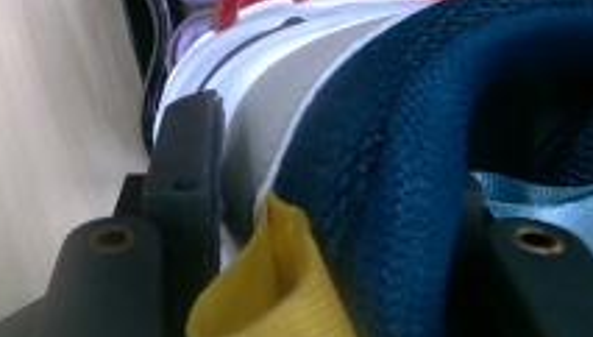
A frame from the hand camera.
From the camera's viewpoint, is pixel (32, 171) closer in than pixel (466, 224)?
Nope.

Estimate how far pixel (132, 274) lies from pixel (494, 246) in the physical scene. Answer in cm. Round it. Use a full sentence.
Measured in 3D, the distance from pixel (494, 246) to pixel (132, 274) is 4 cm.

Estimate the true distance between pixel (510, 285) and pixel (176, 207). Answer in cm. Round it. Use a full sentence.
From pixel (510, 285) to pixel (176, 207) it is 4 cm.

